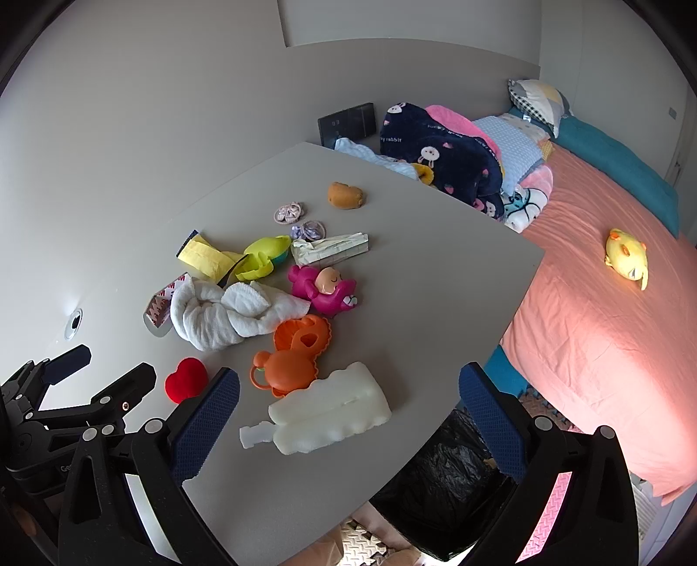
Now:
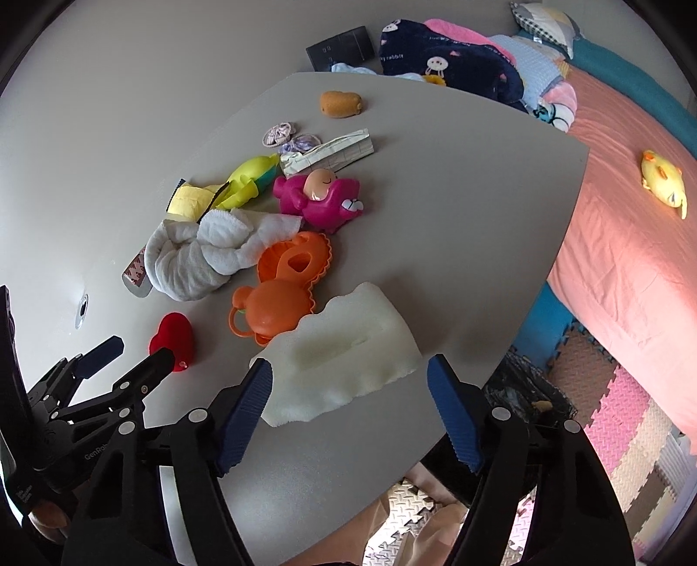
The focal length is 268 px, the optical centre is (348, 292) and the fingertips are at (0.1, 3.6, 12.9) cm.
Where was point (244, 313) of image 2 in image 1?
[262, 371]
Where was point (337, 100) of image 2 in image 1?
[343, 194]
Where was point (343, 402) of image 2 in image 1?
[338, 440]
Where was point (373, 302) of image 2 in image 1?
[361, 376]
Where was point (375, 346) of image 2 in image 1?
[361, 405]
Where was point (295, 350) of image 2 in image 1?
[305, 402]
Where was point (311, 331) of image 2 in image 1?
[317, 391]
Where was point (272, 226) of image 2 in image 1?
[287, 307]
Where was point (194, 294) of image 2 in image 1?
[215, 347]
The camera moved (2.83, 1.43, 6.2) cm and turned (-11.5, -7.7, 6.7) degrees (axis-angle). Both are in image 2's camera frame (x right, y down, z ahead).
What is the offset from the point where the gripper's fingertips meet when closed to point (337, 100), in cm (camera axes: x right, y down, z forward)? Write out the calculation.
Same point in image 1: (343, 194)
Lens distortion: too large to triangulate
Depth by eye: about 22.5 cm
Right of the camera: about -1.1 cm
Down from the camera: about -19.8 cm
From the fingertips = (right, down, depth) - fingertips = (-1.1, -19.8, 22.5) - (0.1, 3.6, 12.9) = (-1.2, -23.4, 9.6) cm
Between the fingers? no
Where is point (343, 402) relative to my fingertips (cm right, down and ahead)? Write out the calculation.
Same point in image 1: (338, 440)
Lens distortion: significant, but it mostly cancels in the depth
Without the rotation = (338, 440) rotated by (11.5, 7.7, -6.7) degrees = (387, 375)
Disparity in x = 387 - 343 = 44 px
Pixels from centre = 387 - 348 = 39 px
Depth = (focal length * move right - pixels from centre * move ahead) / disparity = (268 * 2.83 - 39 * 6.2) / 44 = (758.44 - 241.8) / 44 = 516.64 / 44 = 11.7 cm
Right of the camera: about -0.2 cm
Down from the camera: about 5.1 cm
From the fingertips = (right, down, depth) - fingertips = (-0.2, 5.1, 11.7) - (0.1, 3.6, 12.9) = (-0.3, 1.5, -1.2) cm
Between the fingers? maybe
